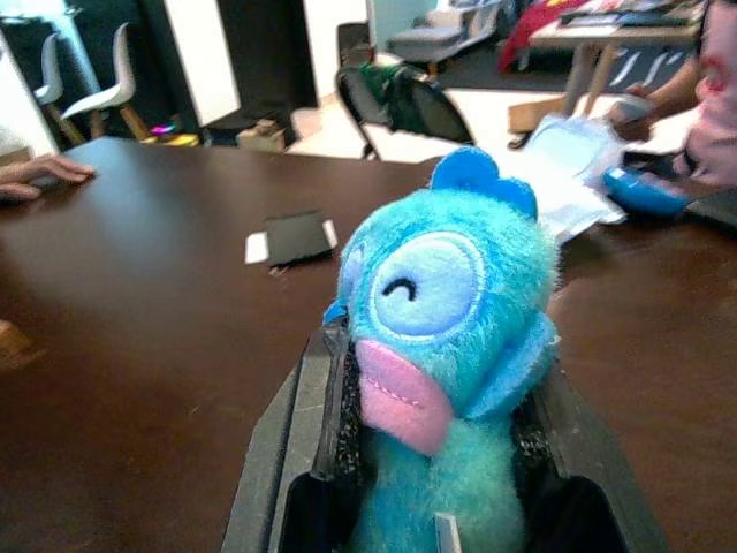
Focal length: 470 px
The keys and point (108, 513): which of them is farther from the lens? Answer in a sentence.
I can't tell, because I don't see any keys.
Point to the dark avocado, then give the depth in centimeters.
I can't see the dark avocado here.
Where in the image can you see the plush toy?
(442, 298)
